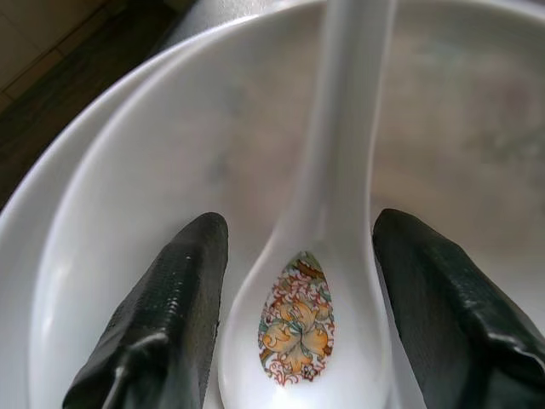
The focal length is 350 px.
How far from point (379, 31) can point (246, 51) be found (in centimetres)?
3.5

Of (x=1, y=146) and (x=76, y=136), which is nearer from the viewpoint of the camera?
(x=76, y=136)

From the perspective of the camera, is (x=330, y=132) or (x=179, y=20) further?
(x=179, y=20)

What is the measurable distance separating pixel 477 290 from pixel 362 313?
43mm

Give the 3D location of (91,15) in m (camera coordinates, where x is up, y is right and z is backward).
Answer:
(0.542, -0.525, -0.996)

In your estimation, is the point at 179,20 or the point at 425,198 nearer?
the point at 425,198

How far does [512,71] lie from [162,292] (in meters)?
0.100

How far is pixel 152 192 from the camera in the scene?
10.1cm

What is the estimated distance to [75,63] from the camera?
3.293 feet

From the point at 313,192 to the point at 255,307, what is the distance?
0.134ft

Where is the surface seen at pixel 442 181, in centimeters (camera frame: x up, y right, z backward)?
(0.6, 5.2, -10.3)

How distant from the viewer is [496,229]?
0.101 metres

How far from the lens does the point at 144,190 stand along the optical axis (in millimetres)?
100

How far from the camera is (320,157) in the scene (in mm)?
96

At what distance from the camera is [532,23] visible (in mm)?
83

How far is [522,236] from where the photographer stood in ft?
0.322

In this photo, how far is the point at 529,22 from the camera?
83mm
